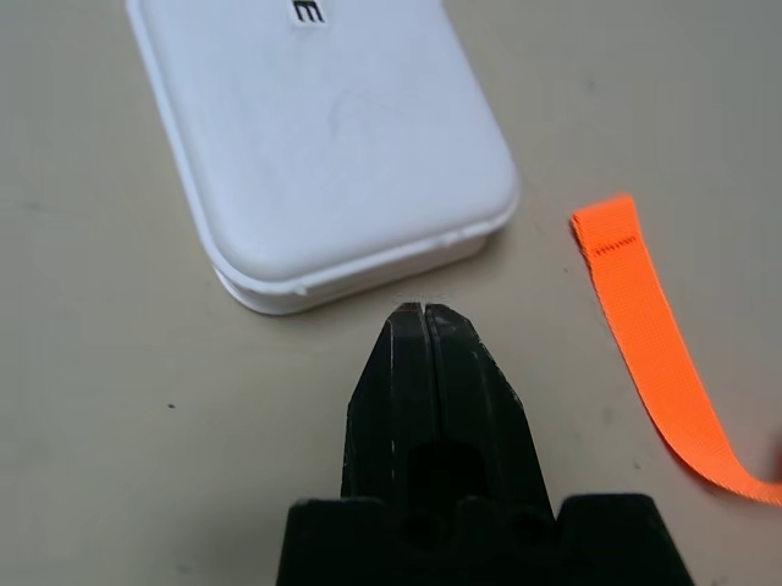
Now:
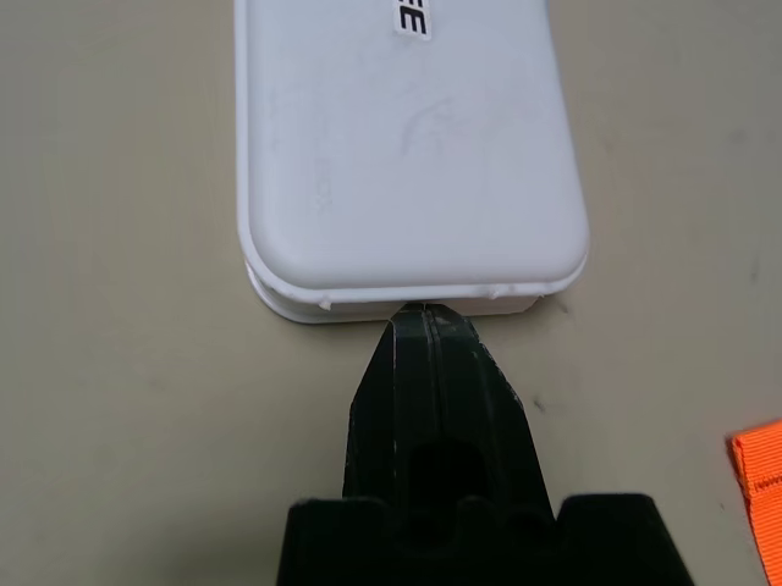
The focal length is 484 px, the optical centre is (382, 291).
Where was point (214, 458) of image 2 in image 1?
[100, 257]
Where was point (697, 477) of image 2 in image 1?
[539, 247]
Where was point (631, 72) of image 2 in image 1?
out of view
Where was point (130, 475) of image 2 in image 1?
[26, 275]
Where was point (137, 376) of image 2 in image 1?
[21, 199]
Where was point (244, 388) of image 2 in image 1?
[121, 202]
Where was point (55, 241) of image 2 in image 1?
out of view
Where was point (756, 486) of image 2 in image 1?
[594, 252]
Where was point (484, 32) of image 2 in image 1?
out of view
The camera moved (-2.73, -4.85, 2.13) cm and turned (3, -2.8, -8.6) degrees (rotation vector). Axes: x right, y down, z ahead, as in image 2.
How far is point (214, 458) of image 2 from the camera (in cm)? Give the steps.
In image 1: (100, 257)
Lens distortion: small
With the camera's turn undone = (100, 257) rotated by (-3, 2.8, 8.6) degrees = (138, 244)
Disparity in y = 244 - 458 = -214 px
Pixels from centre = 244 - 291 = -47 px
Depth = (focal length * move down - pixels from centre * move ahead) / disparity = (484 * (-4.85) - (-47) * 2.13) / (-214) = (-2347.4 - (-100.11)) / (-214) = -2247.29 / (-214) = 10.5 cm
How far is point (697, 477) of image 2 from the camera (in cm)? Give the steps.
In image 1: (539, 247)
Lens distortion: small
With the camera's turn undone = (539, 247) rotated by (-3, 2.8, 8.6) degrees = (568, 298)
Disparity in y = 298 - 477 = -179 px
Pixels from centre = 298 - 291 = 7 px
Depth = (focal length * move down - pixels from centre * move ahead) / disparity = (484 * (-4.85) - 7 * 2.13) / (-179) = (-2347.4 - 14.91) / (-179) = -2362.31 / (-179) = 13.2 cm
